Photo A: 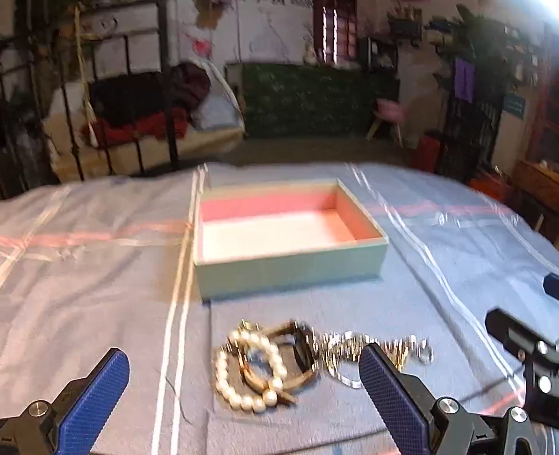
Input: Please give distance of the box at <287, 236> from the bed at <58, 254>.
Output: roughly 0.331 metres
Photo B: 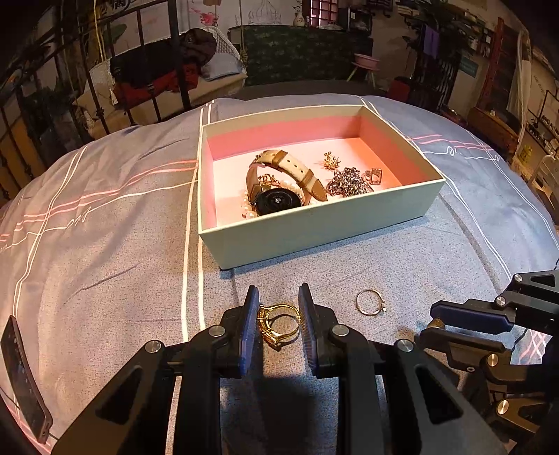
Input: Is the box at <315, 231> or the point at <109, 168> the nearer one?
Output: the box at <315, 231>
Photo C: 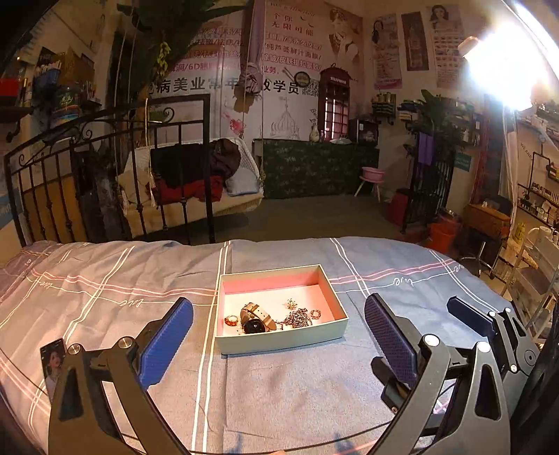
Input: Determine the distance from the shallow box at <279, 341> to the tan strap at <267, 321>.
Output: roughly 0.037 metres
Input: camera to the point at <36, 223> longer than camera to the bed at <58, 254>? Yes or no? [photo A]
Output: yes
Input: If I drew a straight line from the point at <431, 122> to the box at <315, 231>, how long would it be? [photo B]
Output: roughly 0.439 metres
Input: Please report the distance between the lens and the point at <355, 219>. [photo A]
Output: roughly 0.367 metres
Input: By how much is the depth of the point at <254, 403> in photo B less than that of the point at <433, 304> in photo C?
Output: 0.274 metres
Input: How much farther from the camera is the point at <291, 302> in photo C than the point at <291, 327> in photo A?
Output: 0.165 metres
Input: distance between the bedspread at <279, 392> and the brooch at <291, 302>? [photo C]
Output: roughly 0.179 metres
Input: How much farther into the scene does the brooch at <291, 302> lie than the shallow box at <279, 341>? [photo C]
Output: roughly 0.098 metres
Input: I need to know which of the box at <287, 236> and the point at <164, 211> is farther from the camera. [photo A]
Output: the point at <164, 211>
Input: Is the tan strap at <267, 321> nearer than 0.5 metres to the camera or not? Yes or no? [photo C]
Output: yes
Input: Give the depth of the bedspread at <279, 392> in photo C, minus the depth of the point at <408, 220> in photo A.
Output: -0.199 metres
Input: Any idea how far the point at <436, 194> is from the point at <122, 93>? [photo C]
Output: roughly 3.588 metres
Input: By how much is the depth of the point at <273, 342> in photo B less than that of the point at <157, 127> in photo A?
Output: 1.242 metres
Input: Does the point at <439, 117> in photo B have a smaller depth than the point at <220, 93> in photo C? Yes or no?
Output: yes
